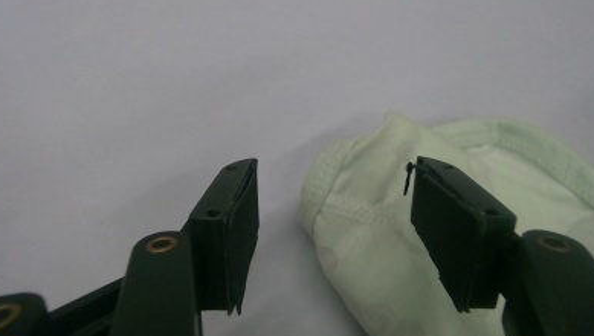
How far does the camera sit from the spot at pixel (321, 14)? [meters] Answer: ~0.187 m
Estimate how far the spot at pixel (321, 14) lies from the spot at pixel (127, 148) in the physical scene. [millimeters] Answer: ~125 mm
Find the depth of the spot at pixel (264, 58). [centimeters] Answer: ~17.0 cm
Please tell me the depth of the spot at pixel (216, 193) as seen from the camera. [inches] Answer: ~3.1 in
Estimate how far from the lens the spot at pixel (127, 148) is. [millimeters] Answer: ~143 mm
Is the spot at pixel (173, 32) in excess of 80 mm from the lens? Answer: Yes
